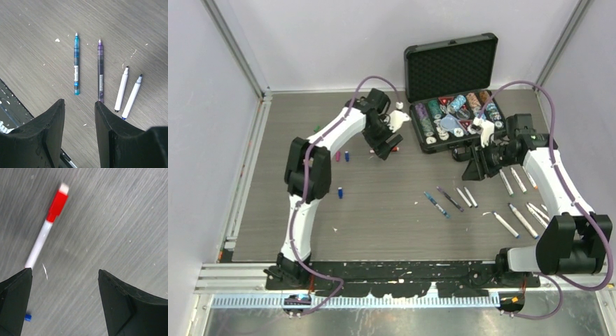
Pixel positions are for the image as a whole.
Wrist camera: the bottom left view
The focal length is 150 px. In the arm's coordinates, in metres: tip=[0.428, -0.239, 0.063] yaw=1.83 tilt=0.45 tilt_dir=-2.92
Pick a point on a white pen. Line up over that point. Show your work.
White pen: at (39, 243)
Going straight down, the gripper lands at: (64, 252)
Error right in the picture: about -0.029 m
Error up in the picture: about 0.016 m
Picture right, in the arm's axes = (cos(yaw), sin(yaw)) = (cos(1.83), sin(1.83)) = (-0.256, 0.967)
Picture up, in the arm's axes = (-sin(yaw), cos(yaw)) = (-0.967, -0.256)
Move = error right * picture right + error up * picture up = -0.029 * (-0.256, 0.967) + 0.016 * (-0.967, -0.256) = (-0.008, -0.032) m
Target = tip + move = (0.428, -0.239) + (-0.008, -0.032) = (0.420, -0.271) m
Length of the move = sqrt((-0.008)^2 + (-0.032)^2) = 0.033 m
Already lined up (within 0.02 m)? 0.033 >= 0.02, so no
